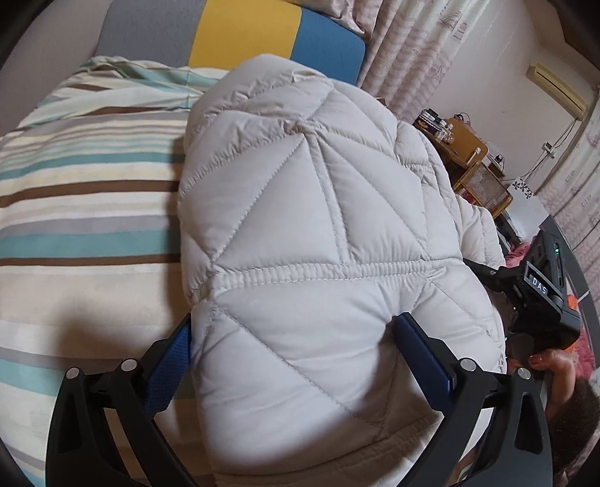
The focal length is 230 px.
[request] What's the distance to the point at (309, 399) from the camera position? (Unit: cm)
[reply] 7.8
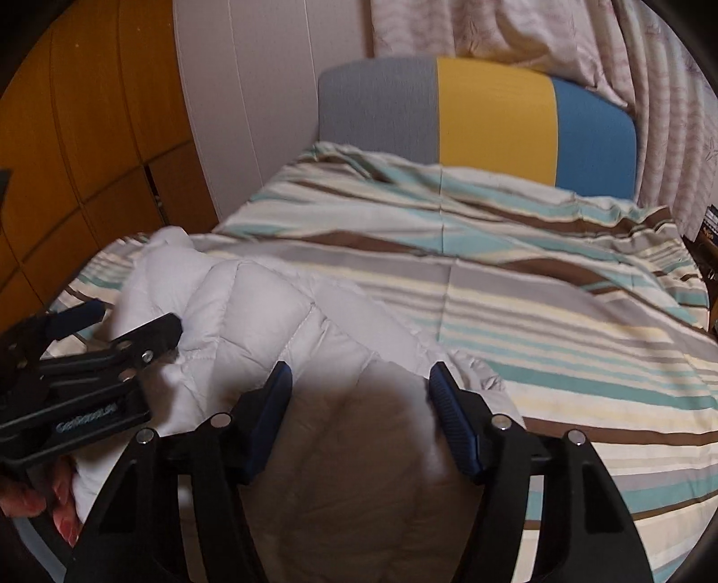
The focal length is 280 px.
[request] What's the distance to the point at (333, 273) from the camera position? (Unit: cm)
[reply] 33.7
